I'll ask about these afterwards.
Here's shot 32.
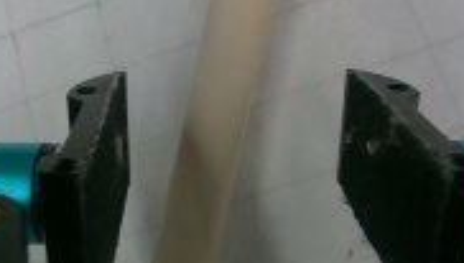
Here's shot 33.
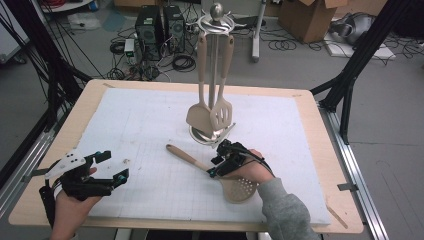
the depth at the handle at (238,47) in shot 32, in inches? 4 in.
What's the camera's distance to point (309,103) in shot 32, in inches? 5 in.
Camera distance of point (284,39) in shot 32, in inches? 5 in.
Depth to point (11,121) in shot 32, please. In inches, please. 5 in.
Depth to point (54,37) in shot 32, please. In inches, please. 5 in.
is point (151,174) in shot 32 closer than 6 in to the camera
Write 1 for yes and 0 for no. 1
